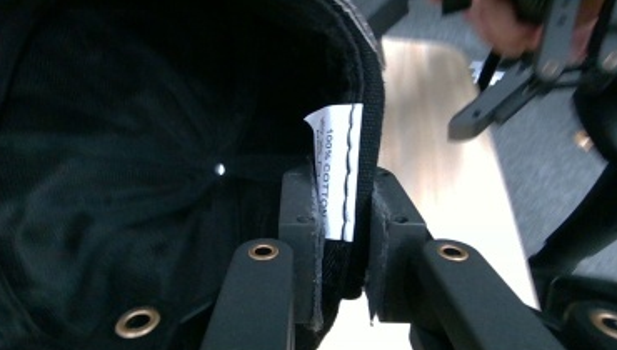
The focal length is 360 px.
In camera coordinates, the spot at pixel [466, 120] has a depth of 6.3 inches.
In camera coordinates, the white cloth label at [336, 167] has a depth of 3.5 inches.
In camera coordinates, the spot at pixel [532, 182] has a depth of 42.9 inches.
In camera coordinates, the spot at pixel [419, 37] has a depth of 54.8 inches.
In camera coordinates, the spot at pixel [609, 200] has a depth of 13.6 inches.
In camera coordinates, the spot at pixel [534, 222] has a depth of 40.1 inches.
